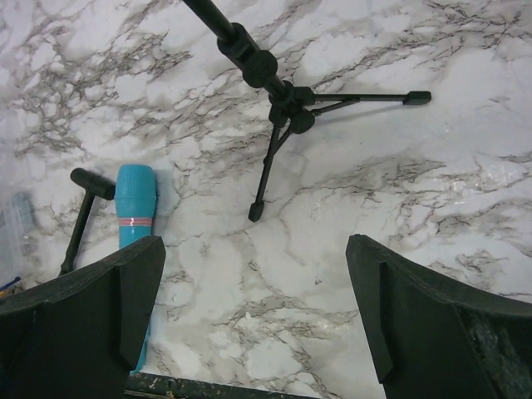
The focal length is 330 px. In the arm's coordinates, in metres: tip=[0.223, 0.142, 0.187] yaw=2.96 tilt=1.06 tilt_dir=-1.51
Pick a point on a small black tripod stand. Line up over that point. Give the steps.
Small black tripod stand: at (258, 64)
Spot straight below the gripper: (337, 245)
Gap right in the picture ≈ -0.009 m
Gap up in the picture ≈ 0.103 m
Picture right, in the arm's axes = (cos(yaw), sin(yaw)) = (cos(2.96), sin(2.96)) = (-0.984, 0.181)
Picture up, in the arm's axes = (-sin(yaw), cos(yaw)) = (-0.181, -0.984)
Move = gap right × picture right + gap up × picture up = -0.009 × (-0.984, 0.181) + 0.103 × (-0.181, -0.984) = (-0.010, -0.103) m
New position = tip + move = (0.223, 0.142) + (-0.010, -0.103) = (0.213, 0.039) m
Distance to move = √((-0.010)² + (-0.103)²) = 0.103 m
Already lined up (within 0.02 m)? 0.103 ≥ 0.02, so no
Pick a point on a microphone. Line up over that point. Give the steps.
Microphone: at (135, 195)
Spot straight below the gripper: (337, 245)
Gap right in the picture ≈ -0.210 m
Gap up in the picture ≈ 0.056 m
Picture right, in the arm's axes = (cos(yaw), sin(yaw)) = (cos(2.96), sin(2.96)) = (-0.984, 0.181)
Picture up, in the arm's axes = (-sin(yaw), cos(yaw)) = (-0.181, -0.984)
Move = gap right × picture right + gap up × picture up = -0.210 × (-0.984, 0.181) + 0.056 × (-0.181, -0.984) = (0.197, -0.093) m
New position = tip + move = (0.223, 0.142) + (0.197, -0.093) = (0.420, 0.049) m
Distance to move = √(0.197² + (-0.093)²) = 0.218 m
Already lined up (within 0.02 m)? 0.218 ≥ 0.02, so no
